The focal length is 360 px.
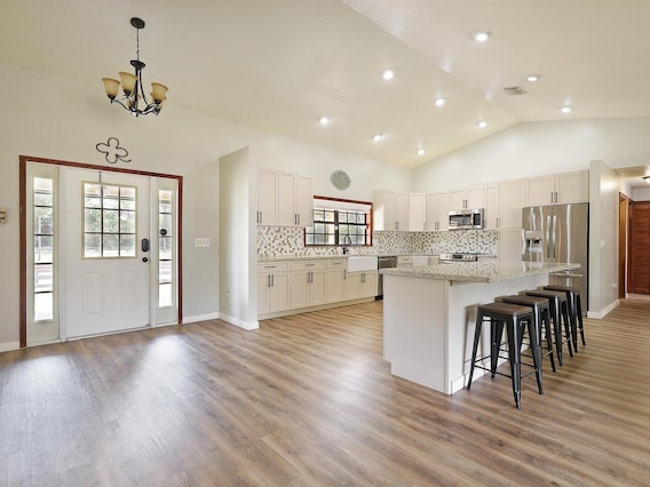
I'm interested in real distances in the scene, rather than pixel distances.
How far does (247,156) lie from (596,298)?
5389 millimetres

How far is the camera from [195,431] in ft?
7.17

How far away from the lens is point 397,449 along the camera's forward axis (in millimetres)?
1974

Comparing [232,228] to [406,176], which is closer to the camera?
[232,228]

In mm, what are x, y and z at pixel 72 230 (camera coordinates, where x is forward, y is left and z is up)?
(4136, 2896, 151)

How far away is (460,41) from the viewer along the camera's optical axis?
3.53 m

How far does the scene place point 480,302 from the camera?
9.99 ft

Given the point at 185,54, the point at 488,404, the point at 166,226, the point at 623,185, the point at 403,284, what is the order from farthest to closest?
the point at 623,185 > the point at 166,226 > the point at 185,54 > the point at 403,284 > the point at 488,404

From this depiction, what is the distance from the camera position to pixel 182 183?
16.1ft

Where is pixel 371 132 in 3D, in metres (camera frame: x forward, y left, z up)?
(6.20, -0.80, 1.93)

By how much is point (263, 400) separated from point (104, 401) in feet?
3.75

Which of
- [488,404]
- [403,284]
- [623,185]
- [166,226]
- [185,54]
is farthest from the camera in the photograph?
[623,185]

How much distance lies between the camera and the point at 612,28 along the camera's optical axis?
115 inches

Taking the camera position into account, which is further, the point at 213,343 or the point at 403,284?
the point at 213,343

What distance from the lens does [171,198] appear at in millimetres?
4844

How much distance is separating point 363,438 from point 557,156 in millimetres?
6053

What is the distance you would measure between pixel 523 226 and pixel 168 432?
19.4ft

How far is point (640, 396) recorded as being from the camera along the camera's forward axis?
2.63 m

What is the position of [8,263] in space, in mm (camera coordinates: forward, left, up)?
(3770, 3309, -209)

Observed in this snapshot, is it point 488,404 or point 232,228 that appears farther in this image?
point 232,228

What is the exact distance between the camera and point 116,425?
226 centimetres

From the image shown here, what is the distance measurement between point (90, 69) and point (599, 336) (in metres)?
6.51

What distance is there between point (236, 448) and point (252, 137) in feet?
15.1
